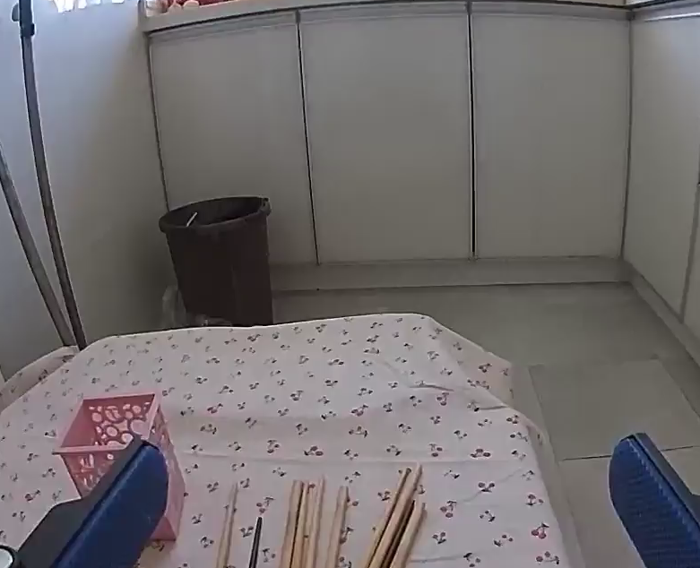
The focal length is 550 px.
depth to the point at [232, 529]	40.8 cm
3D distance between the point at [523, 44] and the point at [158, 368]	106.7 cm
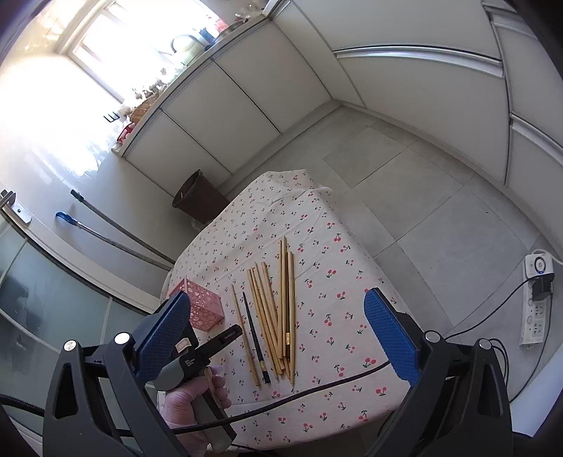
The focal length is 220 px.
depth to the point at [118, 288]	56.1 cm
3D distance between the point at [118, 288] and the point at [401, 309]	77.0 cm
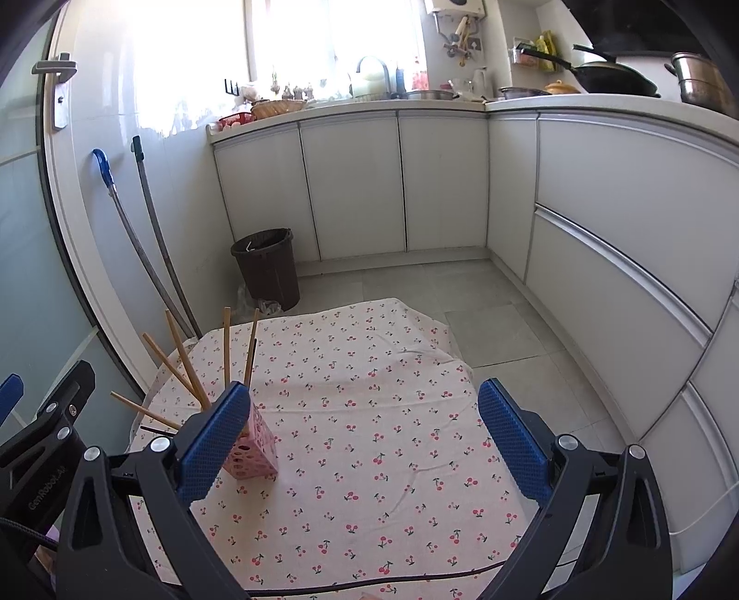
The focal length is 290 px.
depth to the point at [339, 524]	26.7 cm
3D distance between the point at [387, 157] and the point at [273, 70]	112.3 cm
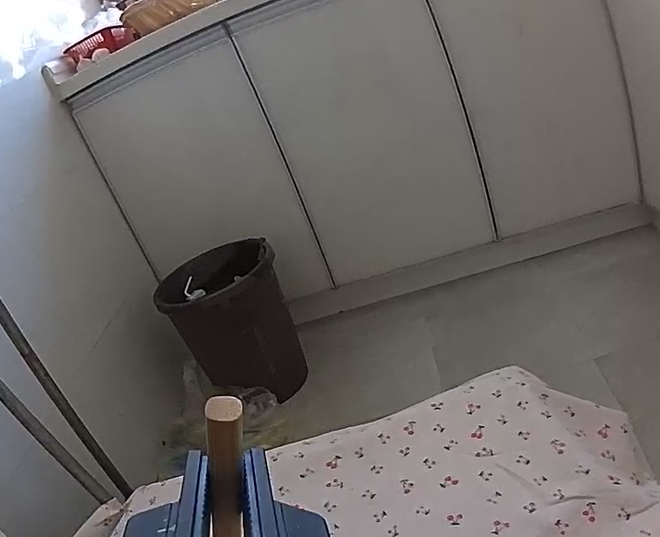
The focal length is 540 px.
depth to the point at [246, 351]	102.6 cm
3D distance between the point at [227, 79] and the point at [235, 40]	8.7 cm
